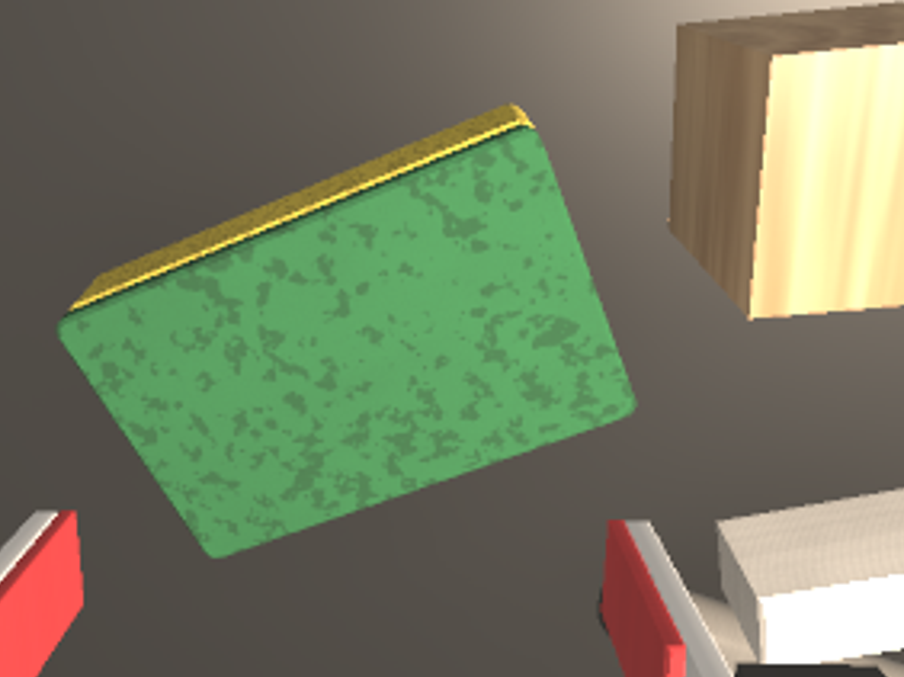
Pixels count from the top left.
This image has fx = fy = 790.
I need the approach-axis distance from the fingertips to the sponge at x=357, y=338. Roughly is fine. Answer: 51 mm
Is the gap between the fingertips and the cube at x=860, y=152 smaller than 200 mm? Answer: yes
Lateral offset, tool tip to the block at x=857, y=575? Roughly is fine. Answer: right 116 mm
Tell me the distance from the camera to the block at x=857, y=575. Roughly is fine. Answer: 188 mm
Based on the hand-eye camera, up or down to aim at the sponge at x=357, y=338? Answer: up
